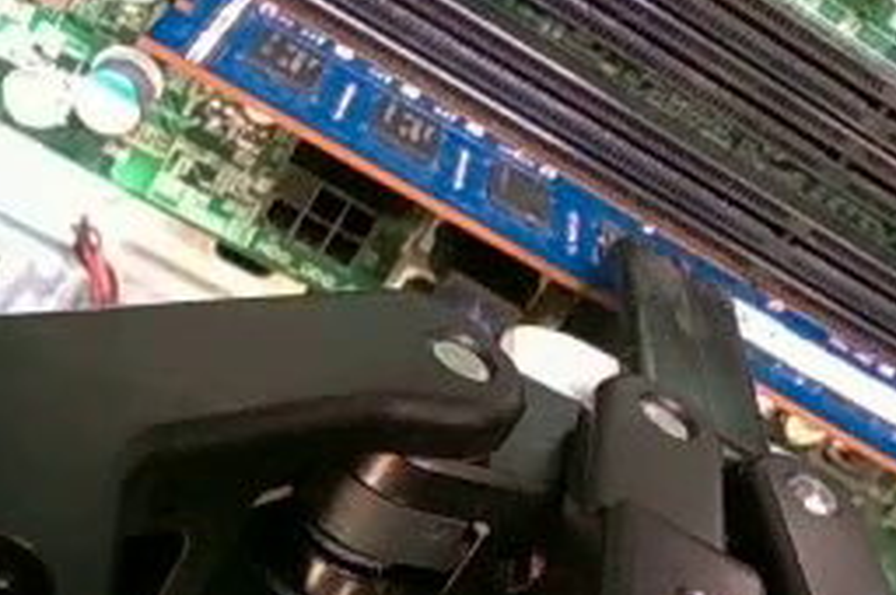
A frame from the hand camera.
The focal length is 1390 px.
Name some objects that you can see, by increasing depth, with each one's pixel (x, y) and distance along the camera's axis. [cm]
cylindrical capacitor: [117, 85], 16.8 cm
cylindrical capacitor: [36, 96], 17.5 cm

